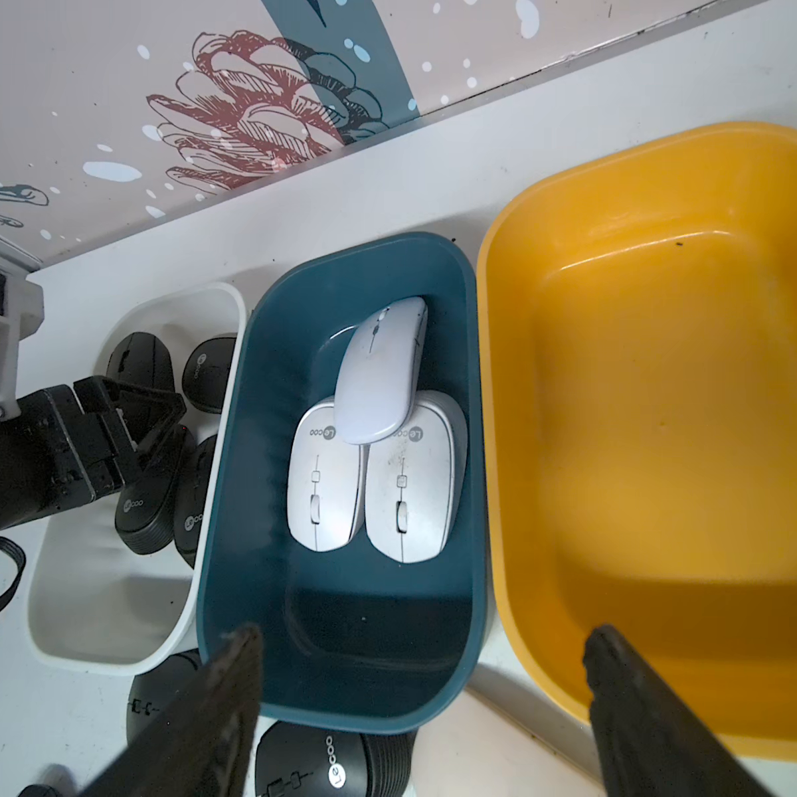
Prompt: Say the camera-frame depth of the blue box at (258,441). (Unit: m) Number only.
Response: 0.299

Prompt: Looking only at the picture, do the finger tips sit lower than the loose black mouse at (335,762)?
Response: No

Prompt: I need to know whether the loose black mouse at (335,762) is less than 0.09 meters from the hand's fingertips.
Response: No

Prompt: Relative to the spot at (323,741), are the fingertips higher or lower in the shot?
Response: Higher

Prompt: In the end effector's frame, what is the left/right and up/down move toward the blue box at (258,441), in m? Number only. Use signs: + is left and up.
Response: [0.114, -0.072]

